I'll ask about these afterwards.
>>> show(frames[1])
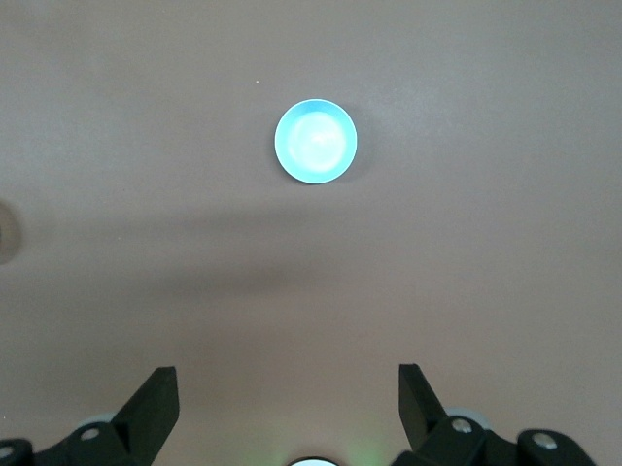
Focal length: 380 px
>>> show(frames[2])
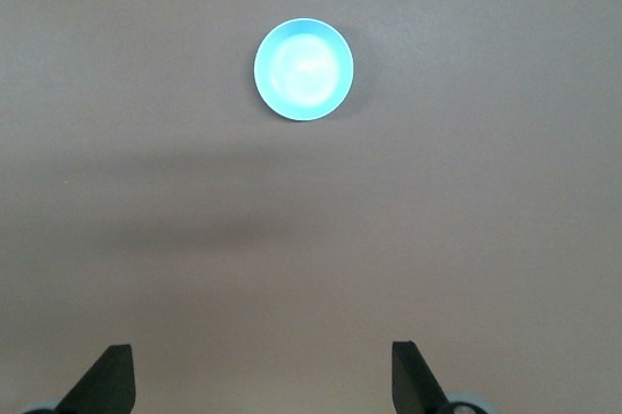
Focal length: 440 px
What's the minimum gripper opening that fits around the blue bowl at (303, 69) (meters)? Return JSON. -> {"result_m": 0.122}
